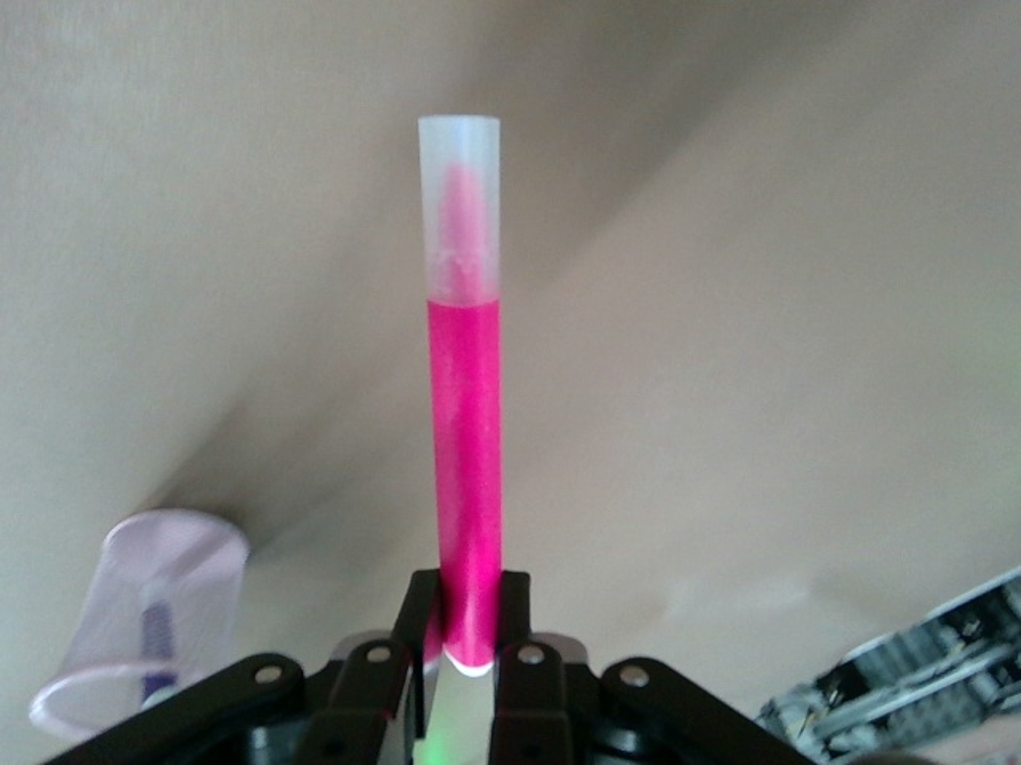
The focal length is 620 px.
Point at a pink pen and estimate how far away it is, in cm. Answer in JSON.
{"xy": [458, 144], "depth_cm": 11.4}
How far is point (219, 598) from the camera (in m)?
0.337
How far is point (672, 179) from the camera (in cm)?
27.5
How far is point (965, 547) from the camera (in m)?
0.565
